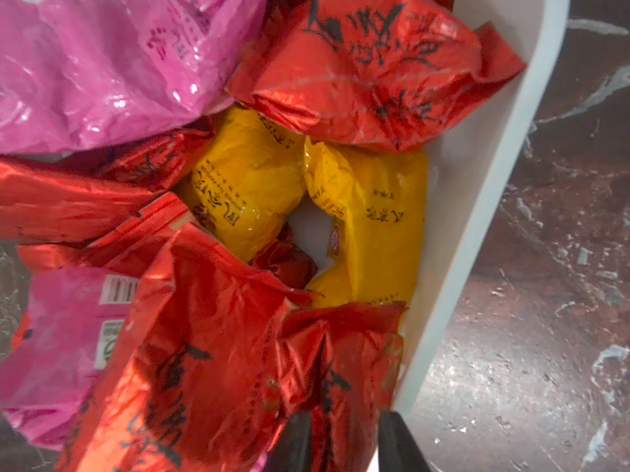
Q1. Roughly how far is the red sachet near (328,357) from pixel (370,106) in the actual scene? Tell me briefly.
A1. Approximately 7.4 centimeters.

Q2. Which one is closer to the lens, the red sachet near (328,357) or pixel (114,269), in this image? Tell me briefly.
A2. Going with the red sachet near (328,357).

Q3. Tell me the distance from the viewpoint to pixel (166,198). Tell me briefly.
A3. Depth: 14.4 centimeters.

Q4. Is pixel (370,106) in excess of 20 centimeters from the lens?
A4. no

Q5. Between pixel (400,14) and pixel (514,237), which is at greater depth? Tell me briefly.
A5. Pixel (514,237) is more distant.

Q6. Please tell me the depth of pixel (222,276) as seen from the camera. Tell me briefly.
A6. It's roughly 10.6 centimeters from the lens.

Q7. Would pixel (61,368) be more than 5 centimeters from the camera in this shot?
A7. yes

